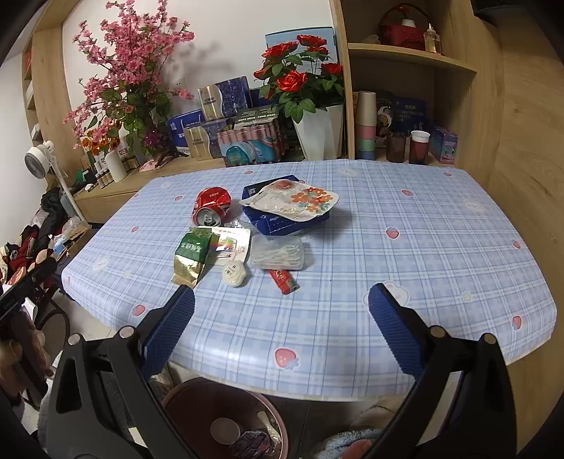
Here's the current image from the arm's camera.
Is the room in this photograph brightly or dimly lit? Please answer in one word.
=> Brightly
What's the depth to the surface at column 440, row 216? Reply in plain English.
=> 0.37 meters from the camera.
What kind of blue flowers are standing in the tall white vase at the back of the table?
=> The flowers in the tall white vase are red rather than blue.
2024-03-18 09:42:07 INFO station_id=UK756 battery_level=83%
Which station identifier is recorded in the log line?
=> The recorded station identifier is UK756.
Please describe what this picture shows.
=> The picture shows black gripper fingers in front of a table with a checked cloth, on which several packets and containers are gathered, with flower arrangements, boxes and wooden shelving behind.
